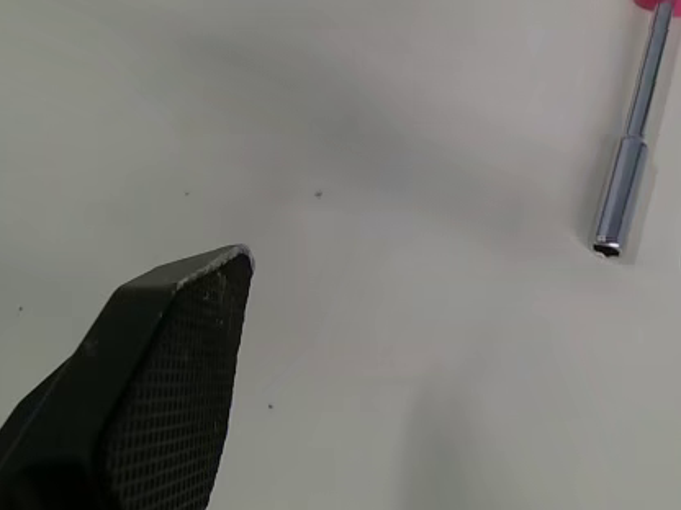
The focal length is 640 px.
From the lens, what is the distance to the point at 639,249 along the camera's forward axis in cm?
16.0

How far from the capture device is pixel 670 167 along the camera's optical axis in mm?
168

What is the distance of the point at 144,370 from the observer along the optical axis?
0.224ft

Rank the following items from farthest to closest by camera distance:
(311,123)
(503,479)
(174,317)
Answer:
(311,123) → (503,479) → (174,317)

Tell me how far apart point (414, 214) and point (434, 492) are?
2.66 inches

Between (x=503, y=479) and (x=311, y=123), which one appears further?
(x=311, y=123)

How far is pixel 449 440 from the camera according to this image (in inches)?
5.88

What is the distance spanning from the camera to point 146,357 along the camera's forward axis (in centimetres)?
6.9

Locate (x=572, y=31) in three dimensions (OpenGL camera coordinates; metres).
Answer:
(0.070, 0.068, -0.183)

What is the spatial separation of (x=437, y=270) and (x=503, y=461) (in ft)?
0.157

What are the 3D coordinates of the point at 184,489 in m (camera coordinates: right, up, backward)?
(-0.017, -0.026, -0.074)

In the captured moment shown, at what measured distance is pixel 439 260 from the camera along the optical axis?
16.3cm

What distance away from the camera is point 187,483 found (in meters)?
0.075

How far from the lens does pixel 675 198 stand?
0.165 m

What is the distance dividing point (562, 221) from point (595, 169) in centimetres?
1.9

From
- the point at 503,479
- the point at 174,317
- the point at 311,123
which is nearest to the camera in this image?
the point at 174,317

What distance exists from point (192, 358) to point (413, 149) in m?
0.110

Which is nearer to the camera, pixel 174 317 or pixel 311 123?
pixel 174 317

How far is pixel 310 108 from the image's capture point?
7.02 inches

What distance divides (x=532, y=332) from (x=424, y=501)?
4.7 cm

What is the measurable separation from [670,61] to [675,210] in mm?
49

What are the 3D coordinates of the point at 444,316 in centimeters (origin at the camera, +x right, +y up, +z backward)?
(2.6, -1.5, -15.8)
